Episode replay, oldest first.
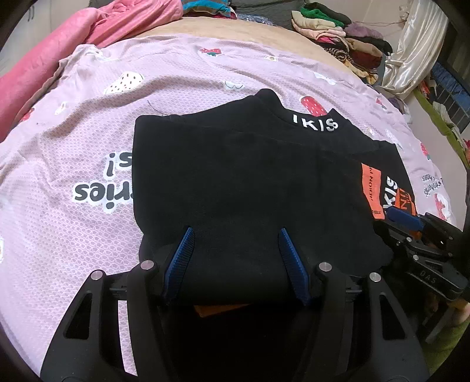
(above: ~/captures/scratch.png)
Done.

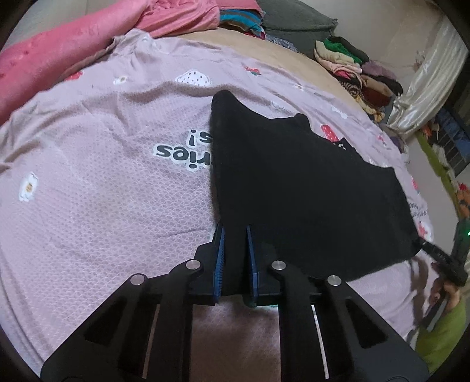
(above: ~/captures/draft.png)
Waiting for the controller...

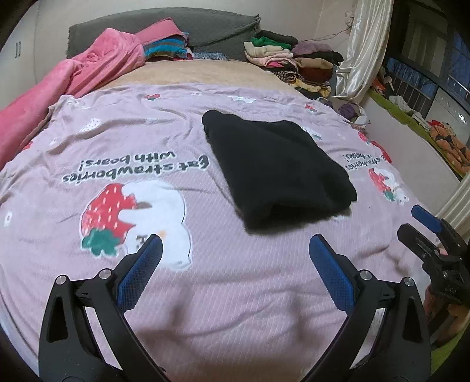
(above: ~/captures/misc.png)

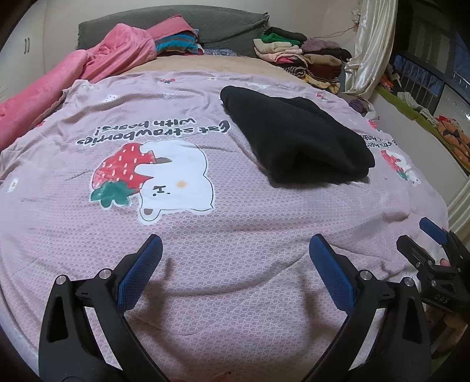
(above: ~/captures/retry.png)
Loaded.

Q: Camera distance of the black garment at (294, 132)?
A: 0.184 metres
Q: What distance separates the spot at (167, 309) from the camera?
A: 0.100 metres
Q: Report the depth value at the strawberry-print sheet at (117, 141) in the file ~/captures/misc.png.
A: 0.288 metres
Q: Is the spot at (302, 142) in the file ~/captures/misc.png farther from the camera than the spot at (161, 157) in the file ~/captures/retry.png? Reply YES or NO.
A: YES
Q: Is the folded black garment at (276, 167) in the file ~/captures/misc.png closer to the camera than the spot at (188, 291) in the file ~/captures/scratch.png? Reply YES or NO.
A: NO
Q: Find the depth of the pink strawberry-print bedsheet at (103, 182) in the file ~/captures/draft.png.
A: 0.135 metres
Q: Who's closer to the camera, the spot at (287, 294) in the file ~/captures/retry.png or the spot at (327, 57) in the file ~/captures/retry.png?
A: the spot at (287, 294) in the file ~/captures/retry.png
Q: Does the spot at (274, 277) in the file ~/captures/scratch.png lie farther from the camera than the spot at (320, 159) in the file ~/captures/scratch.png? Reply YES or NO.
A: NO
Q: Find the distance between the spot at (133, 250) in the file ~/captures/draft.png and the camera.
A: 0.118 metres
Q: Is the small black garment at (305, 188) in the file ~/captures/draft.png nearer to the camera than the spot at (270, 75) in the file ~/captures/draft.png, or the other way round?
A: the small black garment at (305, 188) in the file ~/captures/draft.png
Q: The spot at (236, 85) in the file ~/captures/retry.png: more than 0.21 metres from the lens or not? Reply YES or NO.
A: YES
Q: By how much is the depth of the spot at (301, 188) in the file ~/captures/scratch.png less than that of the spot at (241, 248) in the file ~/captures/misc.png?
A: 0.054 metres
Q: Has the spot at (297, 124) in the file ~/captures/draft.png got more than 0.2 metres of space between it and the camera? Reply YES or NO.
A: YES
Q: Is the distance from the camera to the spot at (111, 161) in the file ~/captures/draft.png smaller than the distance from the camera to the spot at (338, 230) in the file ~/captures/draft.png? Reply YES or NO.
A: YES
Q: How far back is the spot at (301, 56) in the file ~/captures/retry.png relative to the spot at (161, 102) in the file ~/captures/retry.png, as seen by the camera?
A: 0.995 metres
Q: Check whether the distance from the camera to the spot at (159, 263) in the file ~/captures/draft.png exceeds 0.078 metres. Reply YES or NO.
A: YES
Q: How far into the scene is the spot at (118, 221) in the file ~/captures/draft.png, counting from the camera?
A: 0.125 metres
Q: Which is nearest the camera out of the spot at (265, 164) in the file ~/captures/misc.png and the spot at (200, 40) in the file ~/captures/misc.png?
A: the spot at (265, 164) in the file ~/captures/misc.png
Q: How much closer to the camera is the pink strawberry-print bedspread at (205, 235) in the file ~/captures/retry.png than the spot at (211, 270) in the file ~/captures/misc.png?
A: 0.022 metres
